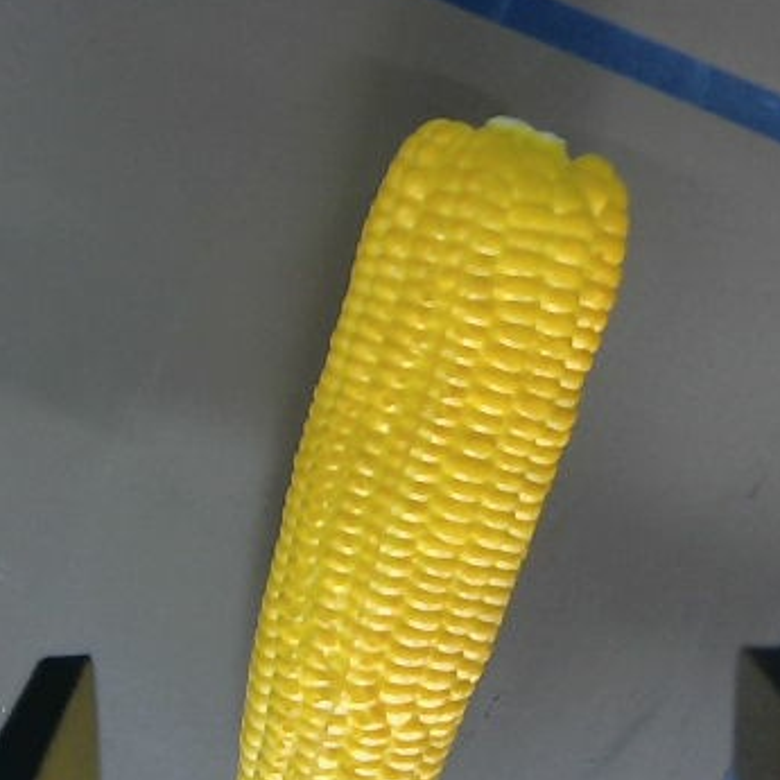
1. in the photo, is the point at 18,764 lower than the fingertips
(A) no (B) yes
B
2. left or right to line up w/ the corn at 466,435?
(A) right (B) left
A
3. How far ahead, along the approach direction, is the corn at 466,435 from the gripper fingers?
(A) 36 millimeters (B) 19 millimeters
A
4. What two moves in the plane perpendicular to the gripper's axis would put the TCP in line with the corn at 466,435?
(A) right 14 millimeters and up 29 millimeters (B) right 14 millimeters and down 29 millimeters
A
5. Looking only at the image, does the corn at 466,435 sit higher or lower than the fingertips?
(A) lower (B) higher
B
